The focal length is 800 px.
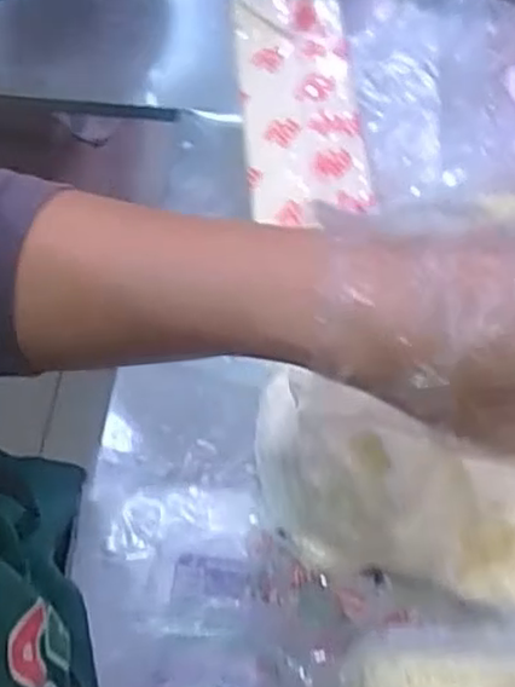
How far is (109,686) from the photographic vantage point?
53.7 centimetres

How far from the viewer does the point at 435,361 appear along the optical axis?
0.842 feet

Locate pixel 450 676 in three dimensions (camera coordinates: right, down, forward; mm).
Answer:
(99, 167, 425)

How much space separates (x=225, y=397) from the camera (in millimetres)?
611

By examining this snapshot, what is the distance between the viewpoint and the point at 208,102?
708 millimetres

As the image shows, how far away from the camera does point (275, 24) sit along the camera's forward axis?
62.5cm

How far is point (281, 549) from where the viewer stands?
551mm

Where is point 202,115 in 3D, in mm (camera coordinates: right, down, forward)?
(-49, -208, 705)

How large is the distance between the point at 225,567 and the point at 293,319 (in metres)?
0.341

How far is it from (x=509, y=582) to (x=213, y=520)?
0.205 meters

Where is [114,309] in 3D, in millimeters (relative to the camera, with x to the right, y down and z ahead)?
(-56, -15, 315)

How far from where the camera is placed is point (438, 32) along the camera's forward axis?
0.692m

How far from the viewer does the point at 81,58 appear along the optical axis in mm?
734

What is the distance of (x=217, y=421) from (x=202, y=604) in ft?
0.414

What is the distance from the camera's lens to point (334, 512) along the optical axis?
0.459 metres
